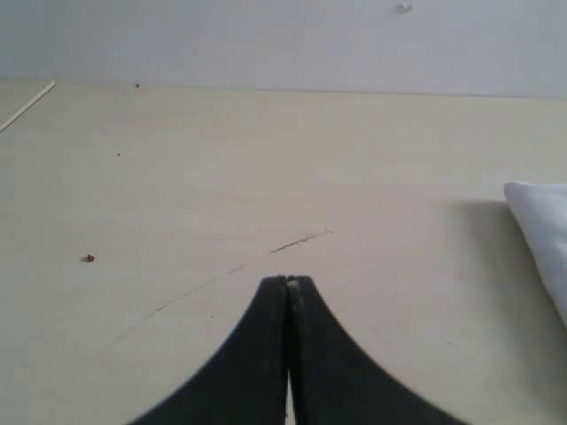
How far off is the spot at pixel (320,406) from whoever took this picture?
62 millimeters

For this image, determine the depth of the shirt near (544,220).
374 millimeters

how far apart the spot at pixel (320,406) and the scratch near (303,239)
335 millimeters

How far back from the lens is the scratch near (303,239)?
396 millimeters

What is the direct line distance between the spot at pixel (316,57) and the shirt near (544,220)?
388 millimeters

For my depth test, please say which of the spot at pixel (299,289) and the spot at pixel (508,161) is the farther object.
The spot at pixel (508,161)

